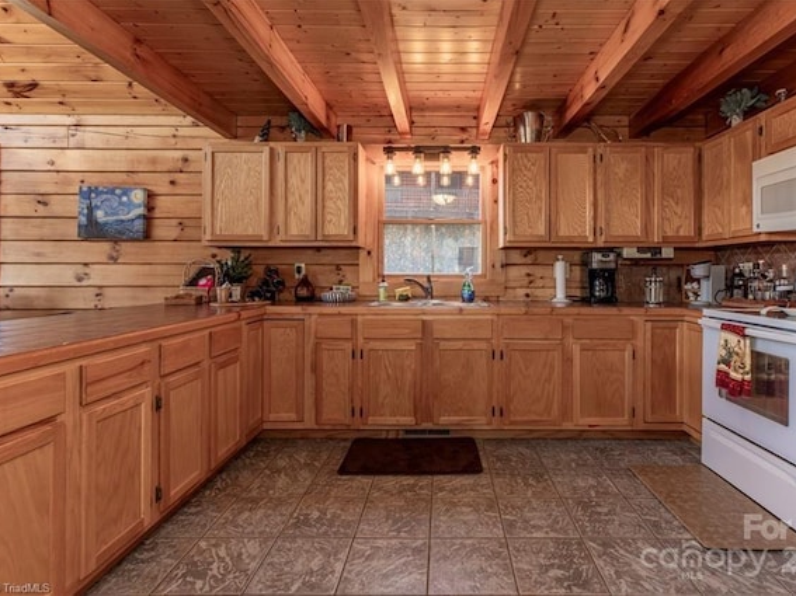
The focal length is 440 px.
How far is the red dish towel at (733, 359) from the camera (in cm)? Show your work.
Opposite edges: (732, 323), (732, 396)
Physical size ≈ 38.7 cm
Apparent size = 396 - 323 = 73 px
Distance from the camera = focal length × physical size / apparent size = 440 × 38.7 / 73 = 233.3 cm
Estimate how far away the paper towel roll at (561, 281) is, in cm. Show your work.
Opposite edges: (560, 254), (560, 302)
Physical size ≈ 38.7 cm
Apparent size = 302 - 254 = 48 px
Distance from the camera = focal length × physical size / apparent size = 440 × 38.7 / 48 = 354.8 cm
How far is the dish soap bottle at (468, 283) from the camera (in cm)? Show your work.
Opposite edges: (468, 267), (468, 303)
Physical size ≈ 28.8 cm
Apparent size = 303 - 267 = 36 px
Distance from the camera = focal length × physical size / apparent size = 440 × 28.8 / 36 = 352.0 cm
